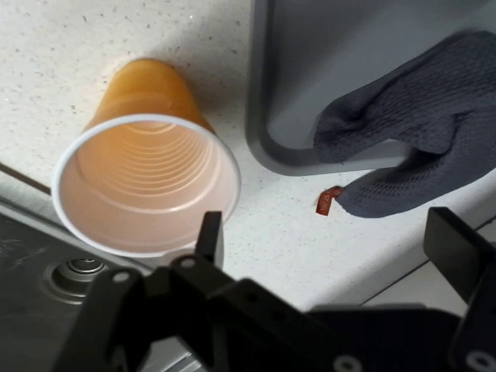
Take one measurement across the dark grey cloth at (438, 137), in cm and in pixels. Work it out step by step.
Real size ≈ 11.8 cm
Endpoints: (399, 66), (465, 185)
Size in pixels = sqrt((465 - 399)^2 + (185 - 66)^2) = 136 px
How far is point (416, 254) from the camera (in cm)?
50.3
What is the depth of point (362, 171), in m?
0.383
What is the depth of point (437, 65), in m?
0.286
